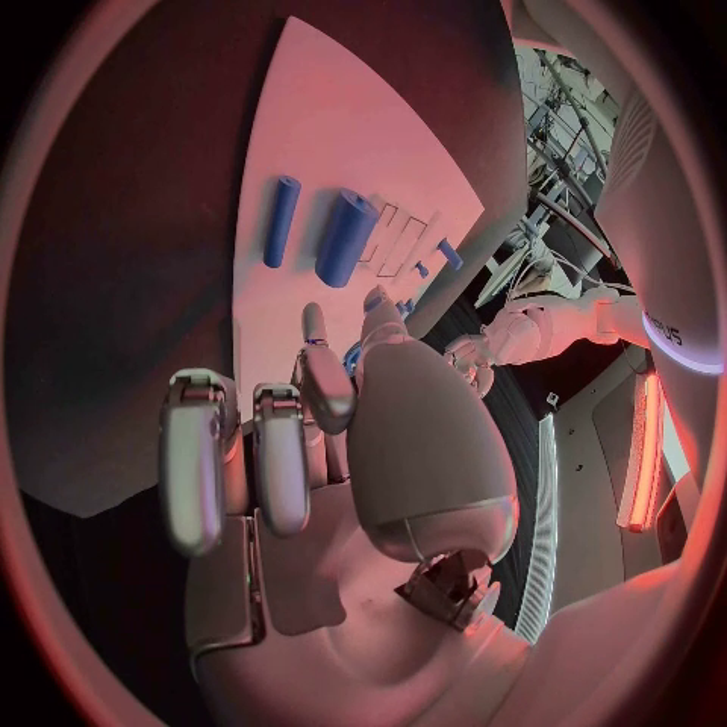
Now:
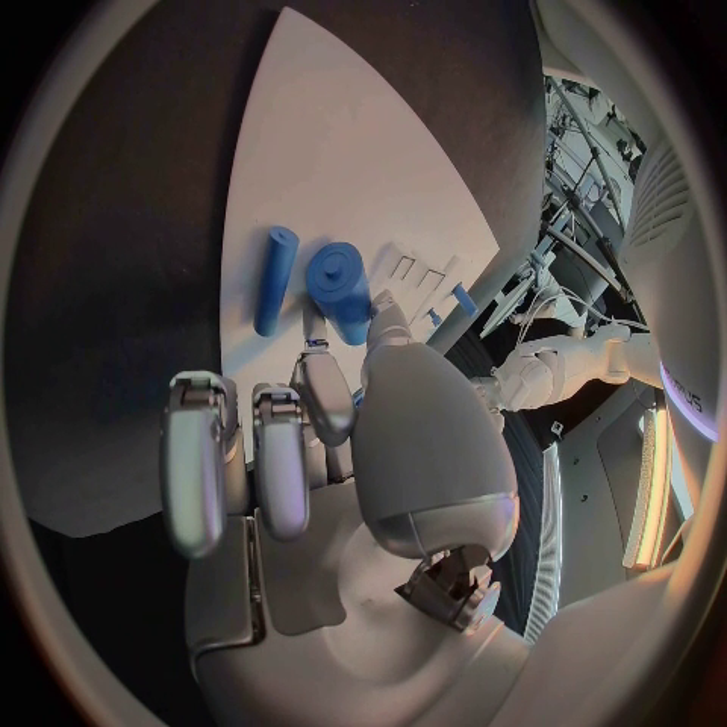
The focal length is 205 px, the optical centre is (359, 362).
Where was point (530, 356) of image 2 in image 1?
[518, 312]
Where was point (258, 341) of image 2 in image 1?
[266, 277]
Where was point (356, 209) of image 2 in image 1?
[346, 164]
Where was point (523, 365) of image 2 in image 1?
[510, 320]
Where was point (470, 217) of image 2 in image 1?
[449, 174]
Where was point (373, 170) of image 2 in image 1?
[359, 132]
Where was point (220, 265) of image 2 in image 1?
[237, 207]
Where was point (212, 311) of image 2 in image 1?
[228, 248]
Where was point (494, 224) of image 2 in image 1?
[476, 184]
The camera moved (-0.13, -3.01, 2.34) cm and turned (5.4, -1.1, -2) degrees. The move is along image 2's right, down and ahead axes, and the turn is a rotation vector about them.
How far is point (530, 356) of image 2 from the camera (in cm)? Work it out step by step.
Same point in image 1: (518, 312)
Lens distortion: too large to triangulate
Estimated depth ~ 33.3 cm
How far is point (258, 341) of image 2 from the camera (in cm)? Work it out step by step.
Same point in image 1: (266, 277)
Lens distortion: too large to triangulate
Estimated depth ~ 13.0 cm
